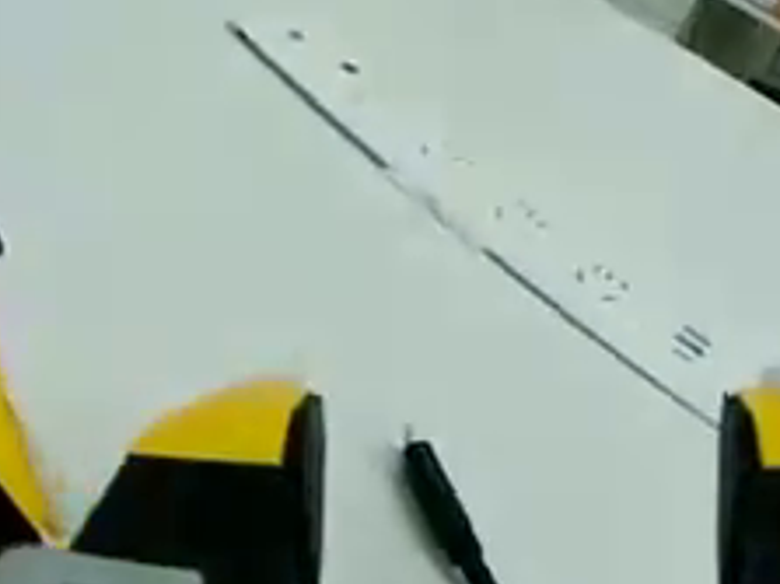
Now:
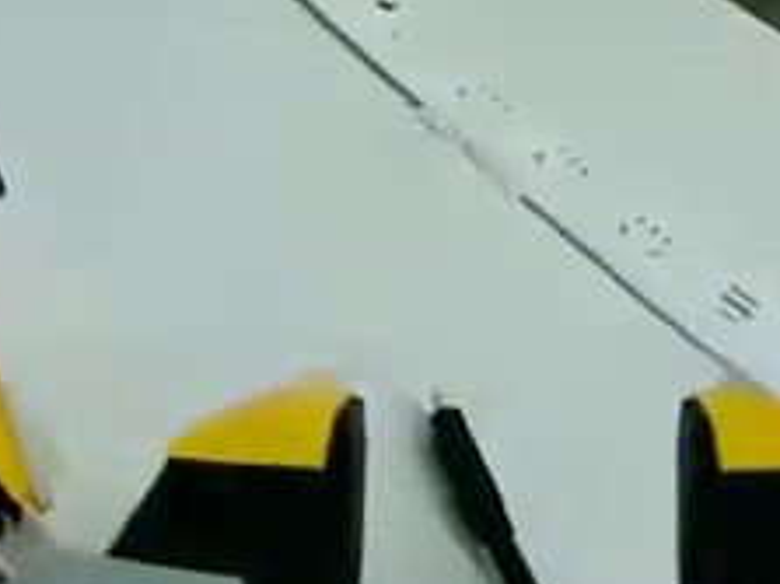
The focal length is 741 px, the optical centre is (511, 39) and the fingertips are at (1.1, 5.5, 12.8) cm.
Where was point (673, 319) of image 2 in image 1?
[629, 360]
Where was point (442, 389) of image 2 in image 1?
[413, 424]
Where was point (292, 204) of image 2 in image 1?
[275, 261]
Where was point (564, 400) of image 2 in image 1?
[527, 436]
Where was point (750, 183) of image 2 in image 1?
[704, 232]
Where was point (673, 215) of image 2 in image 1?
[629, 261]
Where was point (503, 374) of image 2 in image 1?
[471, 415]
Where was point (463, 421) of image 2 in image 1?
[433, 454]
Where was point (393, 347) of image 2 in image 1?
[370, 392]
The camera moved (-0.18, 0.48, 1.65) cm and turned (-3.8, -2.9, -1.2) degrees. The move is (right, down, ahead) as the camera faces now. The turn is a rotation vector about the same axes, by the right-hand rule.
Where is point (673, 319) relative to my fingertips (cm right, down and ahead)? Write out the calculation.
In image 1: (629, 360)
Lens distortion: too large to triangulate
Estimated depth ≈ 22.0 cm
Right of the camera ≈ 5.2 cm
Down from the camera ≈ 8.9 cm
Offset = (right, down, depth) − fingertips = (5.2, 8.9, 22.0) − (1.1, 5.5, 12.8) = (4.1, 3.4, 9.2) cm
Between the fingers? no
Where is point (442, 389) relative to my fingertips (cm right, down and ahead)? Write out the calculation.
In image 1: (413, 424)
Lens distortion: too large to triangulate
Estimated depth ≈ 15.7 cm
Right of the camera ≈ -1.6 cm
Down from the camera ≈ 8.1 cm
Offset = (right, down, depth) − fingertips = (-1.6, 8.1, 15.7) − (1.1, 5.5, 12.8) = (-2.7, 2.6, 2.9) cm
Between the fingers? no
